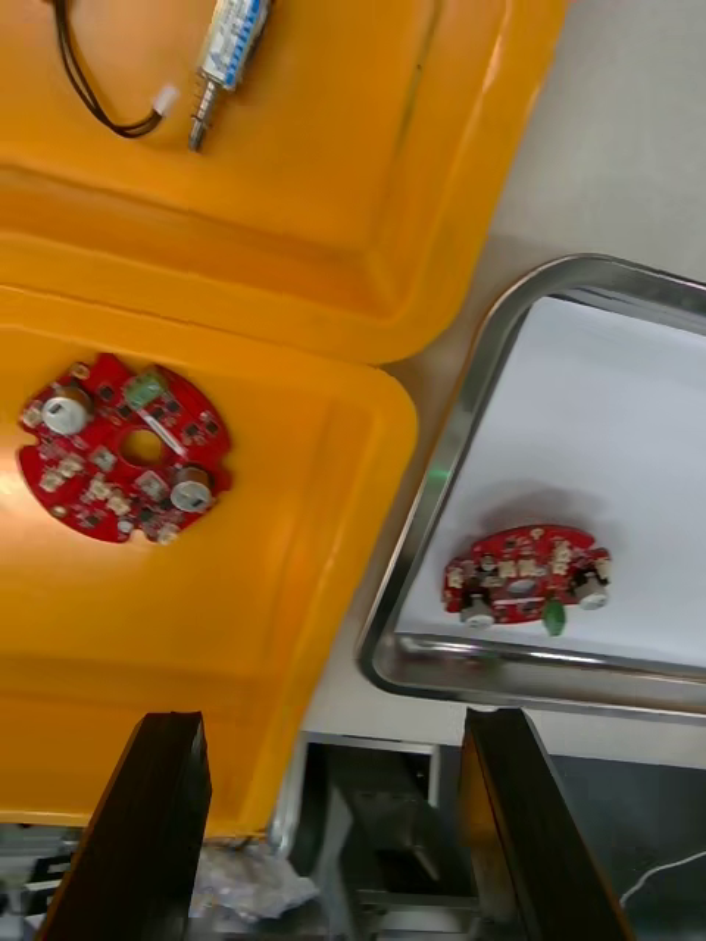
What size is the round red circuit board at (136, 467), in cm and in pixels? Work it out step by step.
Actual size ≈ 9.1 cm
Edges: (63, 373), (185, 529)
Apparent size = √((185 - 63)² + (529 - 373)²) = 198 px
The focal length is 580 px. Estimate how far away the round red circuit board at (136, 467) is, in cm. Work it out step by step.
Distance from the camera = focal length × actual size / apparent size = 580 × 9.1 / 198 = 26.7 cm
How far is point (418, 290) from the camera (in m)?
0.176
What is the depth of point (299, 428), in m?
0.274
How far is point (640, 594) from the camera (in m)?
0.347
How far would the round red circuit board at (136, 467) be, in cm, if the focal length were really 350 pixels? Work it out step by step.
Distance from the camera = focal length × actual size / apparent size = 350 × 9.1 / 198 = 16.1 cm
